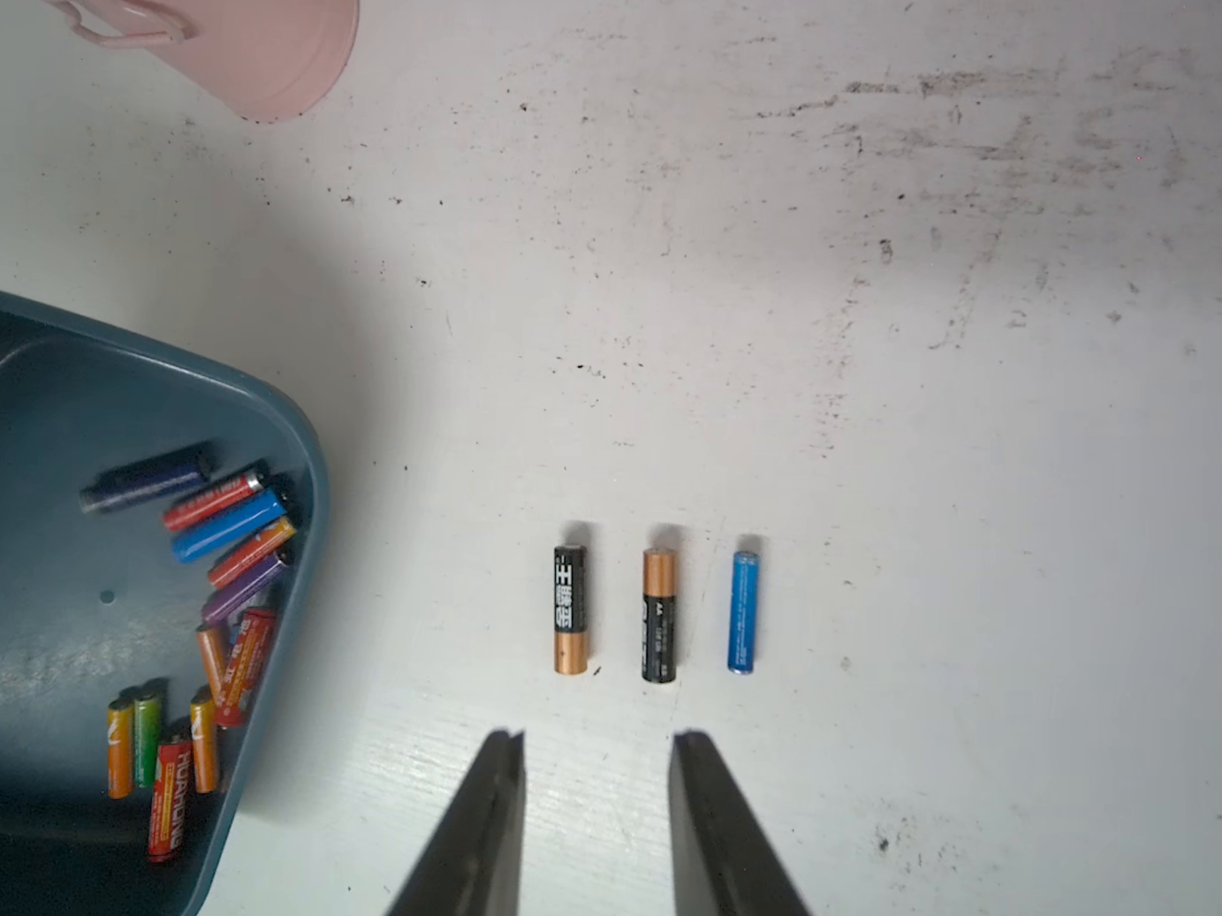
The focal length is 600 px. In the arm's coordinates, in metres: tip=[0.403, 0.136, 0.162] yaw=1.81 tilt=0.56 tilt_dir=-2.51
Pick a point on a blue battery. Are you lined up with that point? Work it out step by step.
Blue battery: at (742, 615)
Going straight down, the gripper lands at: (670, 585)
Error right in the picture ≈ 0.027 m
Error up in the picture ≈ -0.011 m
Picture right, in the arm's axes = (cos(yaw), sin(yaw)) = (cos(1.81), sin(1.81)) = (-0.237, 0.972)
Picture up, in the arm's axes = (-sin(yaw), cos(yaw)) = (-0.972, -0.237)
Move = error right · picture right + error up · picture up = 0.027 · (-0.237, 0.972) + (-0.011) · (-0.972, -0.237) = (0.004, 0.029) m
Target = tip + move = (0.403, 0.136) + (0.004, 0.029) = (0.407, 0.165) m
Distance to move = √(0.004² + 0.029²) = 0.029 m
Lined up (within 0.02 m)? 0.029 ≥ 0.02, so no
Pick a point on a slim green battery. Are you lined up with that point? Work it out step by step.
Slim green battery: at (148, 707)
Going straight down, the gripper lands at: (670, 585)
Error right in the picture ≈ -0.250 m
Error up in the picture ≈ -0.067 m
Picture right, in the arm's axes = (cos(yaw), sin(yaw)) = (cos(1.81), sin(1.81)) = (-0.237, 0.972)
Picture up, in the arm's axes = (-sin(yaw), cos(yaw)) = (-0.972, -0.237)
Move = error right · picture right + error up · picture up = -0.250 · (-0.237, 0.972) + (-0.067) · (-0.972, -0.237) = (0.124, -0.227) m
Target = tip + move = (0.403, 0.136) + (0.124, -0.227) = (0.527, -0.091) m
Distance to move = √(0.124² + (-0.227)²) = 0.259 m
Lined up (within 0.02 m)? 0.259 ≥ 0.02, so no
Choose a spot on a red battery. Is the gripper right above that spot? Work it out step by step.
Red battery: at (241, 486)
Going straight down, the gripper lands at: (670, 585)
Error right in the picture ≈ -0.200 m
Error up in the picture ≈ 0.033 m
Picture right, in the arm's axes = (cos(yaw), sin(yaw)) = (cos(1.81), sin(1.81)) = (-0.237, 0.972)
Picture up, in the arm's axes = (-sin(yaw), cos(yaw)) = (-0.972, -0.237)
Move = error right · picture right + error up · picture up = -0.200 · (-0.237, 0.972) + 0.033 · (-0.972, -0.237) = (0.015, -0.202) m
Target = tip + move = (0.403, 0.136) + (0.015, -0.202) = (0.418, -0.066) m
Distance to move = √(0.015² + (-0.202)²) = 0.203 m
Lined up (within 0.02 m)? 0.203 ≥ 0.02, so no
